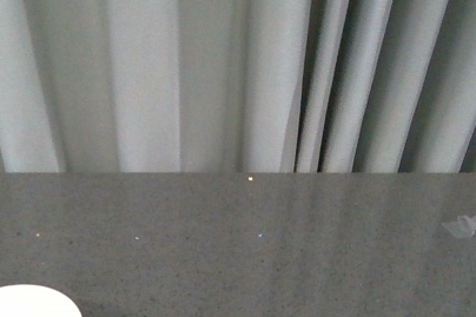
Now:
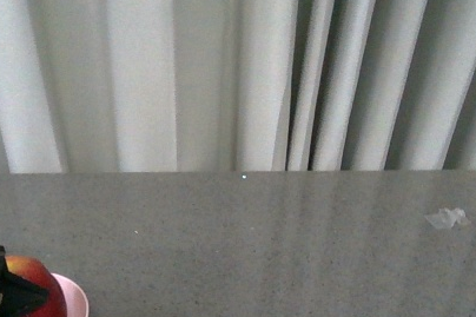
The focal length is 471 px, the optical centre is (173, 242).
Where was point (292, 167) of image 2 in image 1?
[301, 169]
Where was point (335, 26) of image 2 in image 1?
[350, 21]
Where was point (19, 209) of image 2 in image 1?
[14, 212]
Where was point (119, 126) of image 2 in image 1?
[120, 125]
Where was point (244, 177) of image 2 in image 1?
[251, 179]
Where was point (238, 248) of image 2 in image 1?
[245, 257]
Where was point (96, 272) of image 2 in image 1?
[93, 283]
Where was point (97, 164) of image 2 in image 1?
[96, 164]
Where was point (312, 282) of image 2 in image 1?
[324, 296]
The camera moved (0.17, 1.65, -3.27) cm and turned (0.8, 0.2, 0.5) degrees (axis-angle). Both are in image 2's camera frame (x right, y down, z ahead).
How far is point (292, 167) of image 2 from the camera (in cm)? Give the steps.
Same point in image 1: (301, 169)
Lens distortion: small
With the camera's turn undone = (301, 169) rotated by (-0.8, -0.2, -0.5) degrees = (298, 175)
Disparity in y = 175 - 167 = 8 px, too small to triangulate
Estimated depth ≈ 71.8 cm
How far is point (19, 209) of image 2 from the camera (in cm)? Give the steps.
Same point in image 1: (14, 212)
Lens distortion: small
With the camera's turn undone = (14, 212) rotated by (-0.8, -0.2, -0.5) degrees = (12, 220)
Disparity in y = 220 - 209 = 11 px
Pixels from centre = 220 - 242 = -22 px
Depth = (focal length · move down - pixels from centre · move ahead) / disparity = (471 · 1.65 - (-22) · (-3.27)) / 11 = (777.15 - 71.94) / 11 = 705.21 / 11 = 64.1 cm
